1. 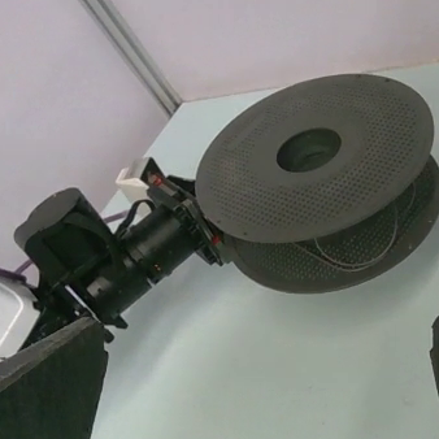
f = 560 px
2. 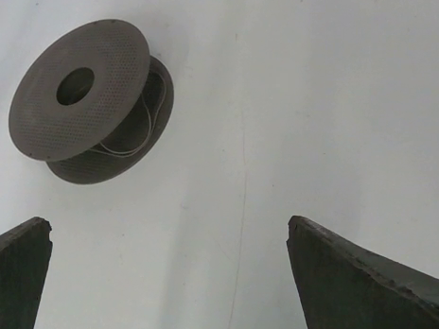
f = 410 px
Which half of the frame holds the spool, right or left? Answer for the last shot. left
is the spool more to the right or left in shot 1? right
